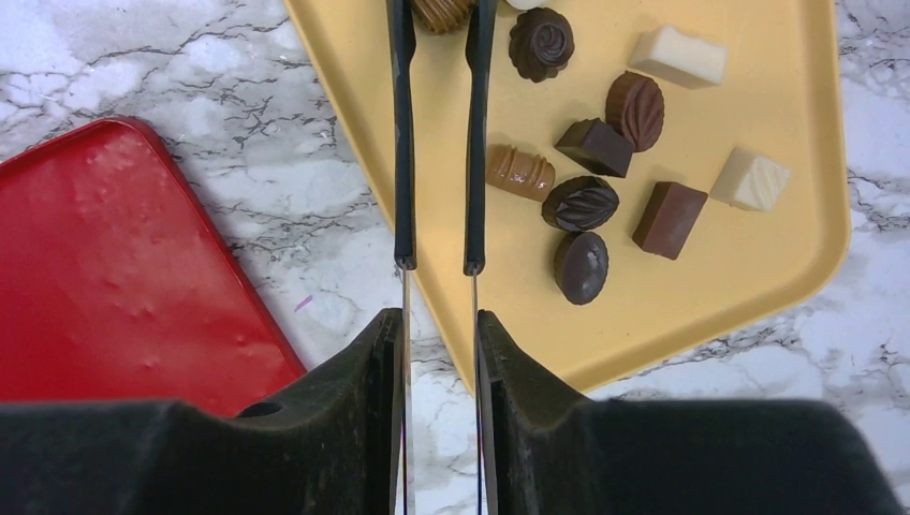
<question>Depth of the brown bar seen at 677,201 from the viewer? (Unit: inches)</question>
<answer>I'd estimate 8.7 in.</answer>
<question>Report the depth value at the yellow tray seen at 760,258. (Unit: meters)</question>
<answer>Looks like 0.257 m.</answer>
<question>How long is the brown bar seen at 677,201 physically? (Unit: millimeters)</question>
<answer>I'd guess 35 mm.</answer>
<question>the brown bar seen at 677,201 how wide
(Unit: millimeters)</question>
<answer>It's about 23 mm across.</answer>
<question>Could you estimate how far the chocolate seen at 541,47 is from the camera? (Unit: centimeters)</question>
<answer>That's 19.2 cm.</answer>
